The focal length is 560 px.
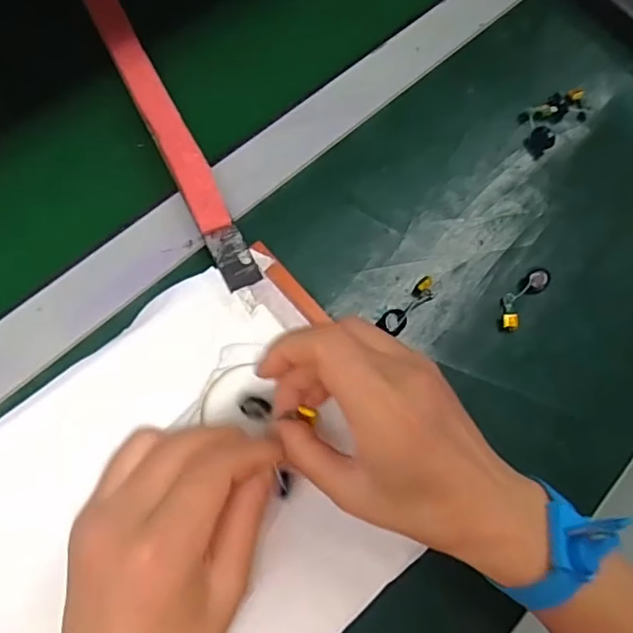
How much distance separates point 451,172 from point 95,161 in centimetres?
25.8

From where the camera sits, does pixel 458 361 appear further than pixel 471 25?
No

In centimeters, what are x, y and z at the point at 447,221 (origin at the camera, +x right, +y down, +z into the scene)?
(9.2, -6.7, 39.8)

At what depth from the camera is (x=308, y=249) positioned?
1.278ft

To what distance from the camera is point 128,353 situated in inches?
13.28

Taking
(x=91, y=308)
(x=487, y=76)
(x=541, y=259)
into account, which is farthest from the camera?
(x=487, y=76)

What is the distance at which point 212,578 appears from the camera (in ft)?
0.760

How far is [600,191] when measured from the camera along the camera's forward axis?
427 millimetres

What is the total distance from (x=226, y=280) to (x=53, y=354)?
0.111m

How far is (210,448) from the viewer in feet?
0.817

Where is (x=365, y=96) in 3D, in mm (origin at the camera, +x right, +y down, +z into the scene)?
(37, -167, 427)

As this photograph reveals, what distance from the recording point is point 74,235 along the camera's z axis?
0.416 m

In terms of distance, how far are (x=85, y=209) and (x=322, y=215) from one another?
0.573ft

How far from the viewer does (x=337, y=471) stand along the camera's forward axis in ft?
0.856

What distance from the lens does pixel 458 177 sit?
1.350 feet

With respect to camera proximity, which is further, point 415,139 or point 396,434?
point 415,139

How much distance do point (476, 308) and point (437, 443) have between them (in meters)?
0.166

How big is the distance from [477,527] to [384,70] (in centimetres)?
34.0

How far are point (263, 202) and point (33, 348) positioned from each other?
17.4 centimetres

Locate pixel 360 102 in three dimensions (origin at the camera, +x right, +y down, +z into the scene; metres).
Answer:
(0.033, -0.161, 0.425)

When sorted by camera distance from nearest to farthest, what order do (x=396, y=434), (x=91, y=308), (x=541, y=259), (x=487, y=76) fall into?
(x=396, y=434), (x=91, y=308), (x=541, y=259), (x=487, y=76)

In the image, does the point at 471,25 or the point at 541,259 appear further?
the point at 471,25

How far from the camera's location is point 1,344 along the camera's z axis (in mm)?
332
